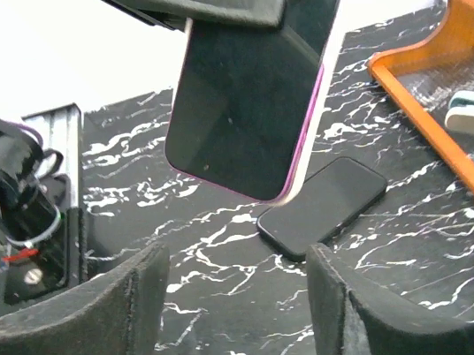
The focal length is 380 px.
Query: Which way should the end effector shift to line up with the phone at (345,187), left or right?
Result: Right
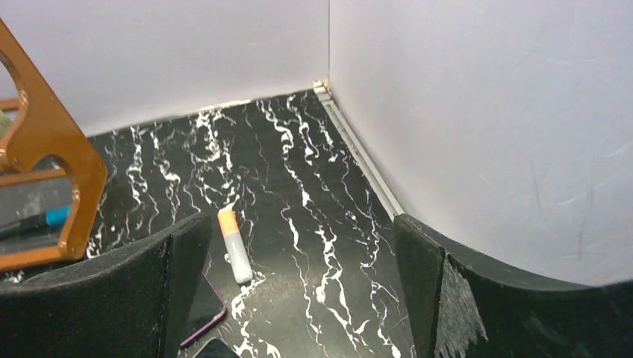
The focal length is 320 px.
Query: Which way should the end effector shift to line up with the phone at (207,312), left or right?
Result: Left
